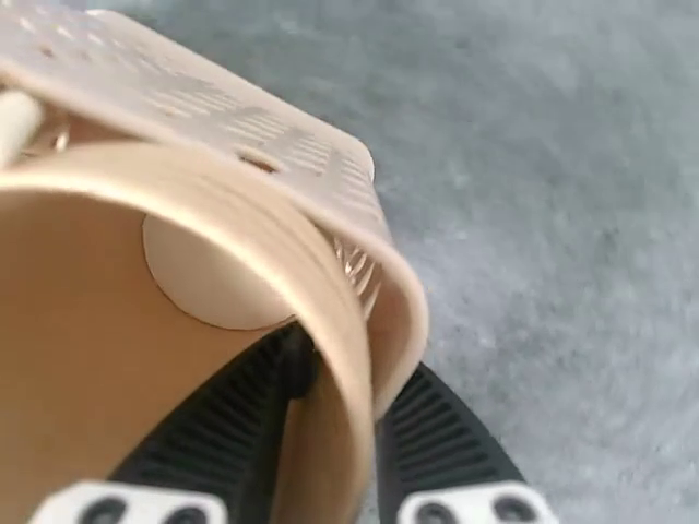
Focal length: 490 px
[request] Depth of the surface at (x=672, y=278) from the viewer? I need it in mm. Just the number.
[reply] 248
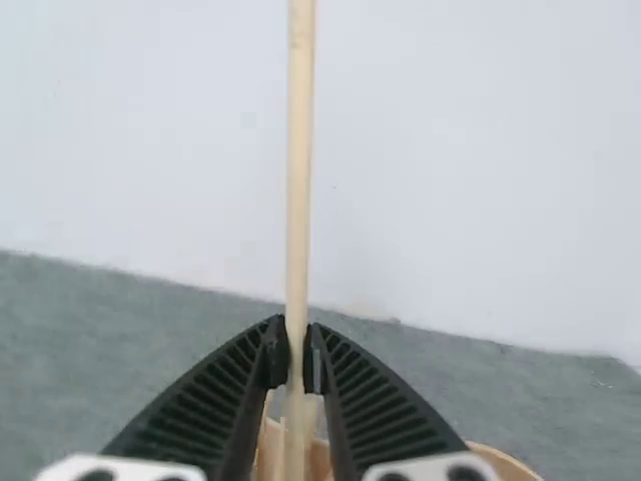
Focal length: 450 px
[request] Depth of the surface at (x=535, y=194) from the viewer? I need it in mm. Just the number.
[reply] 436
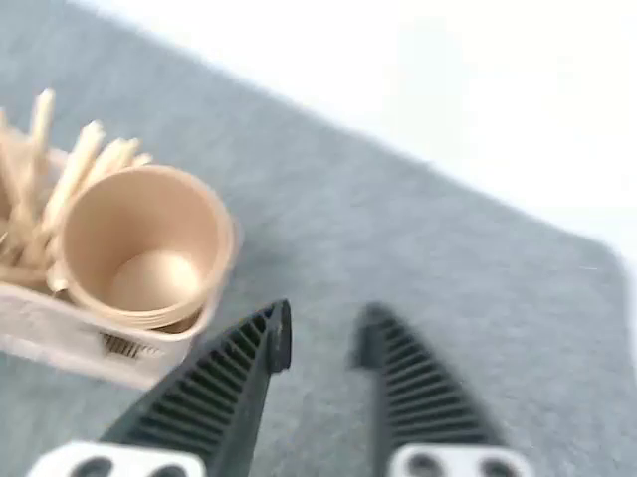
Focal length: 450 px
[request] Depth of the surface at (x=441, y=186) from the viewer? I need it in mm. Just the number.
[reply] 530
